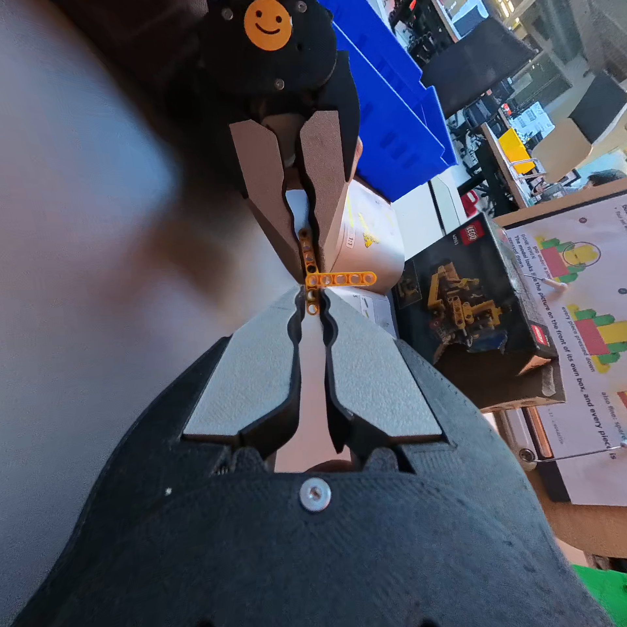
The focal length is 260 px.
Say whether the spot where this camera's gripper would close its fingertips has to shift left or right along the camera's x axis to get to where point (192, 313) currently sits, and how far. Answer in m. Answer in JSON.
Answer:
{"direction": "left", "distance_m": 0.080}

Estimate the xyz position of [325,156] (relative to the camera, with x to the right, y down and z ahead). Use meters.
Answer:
(0.007, -0.093, 0.156)

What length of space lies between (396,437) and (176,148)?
0.26 m

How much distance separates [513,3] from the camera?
4.49m

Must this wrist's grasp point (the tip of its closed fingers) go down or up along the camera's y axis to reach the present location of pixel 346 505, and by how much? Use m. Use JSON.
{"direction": "down", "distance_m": 0.049}

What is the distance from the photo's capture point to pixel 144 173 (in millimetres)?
190

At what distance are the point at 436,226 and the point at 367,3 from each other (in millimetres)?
347

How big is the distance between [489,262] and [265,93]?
22.4cm

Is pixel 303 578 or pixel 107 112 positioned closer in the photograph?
pixel 303 578

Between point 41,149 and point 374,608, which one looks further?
point 41,149

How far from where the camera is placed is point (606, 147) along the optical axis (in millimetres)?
4087

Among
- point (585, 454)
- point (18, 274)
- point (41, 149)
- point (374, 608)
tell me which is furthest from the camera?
point (585, 454)

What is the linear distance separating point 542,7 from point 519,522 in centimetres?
779.9

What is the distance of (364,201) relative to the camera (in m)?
0.28

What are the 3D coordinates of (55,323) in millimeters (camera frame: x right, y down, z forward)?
(-130, 5, 132)

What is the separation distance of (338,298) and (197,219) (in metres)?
0.15

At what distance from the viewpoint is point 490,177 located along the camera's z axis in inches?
74.67

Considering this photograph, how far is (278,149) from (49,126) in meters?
0.14

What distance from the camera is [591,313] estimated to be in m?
0.27

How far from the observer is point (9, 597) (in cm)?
9.7

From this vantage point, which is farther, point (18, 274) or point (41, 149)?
point (41, 149)

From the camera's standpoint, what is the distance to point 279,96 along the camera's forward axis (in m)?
0.15

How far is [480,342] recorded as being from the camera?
227 mm

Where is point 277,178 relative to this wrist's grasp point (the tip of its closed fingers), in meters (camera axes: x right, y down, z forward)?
(-0.021, -0.065, 0.002)

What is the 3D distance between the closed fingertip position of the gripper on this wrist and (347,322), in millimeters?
54

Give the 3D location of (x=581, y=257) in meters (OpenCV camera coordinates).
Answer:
(0.287, -0.060, 0.282)

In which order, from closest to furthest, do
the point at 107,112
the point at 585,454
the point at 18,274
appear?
the point at 18,274 → the point at 107,112 → the point at 585,454
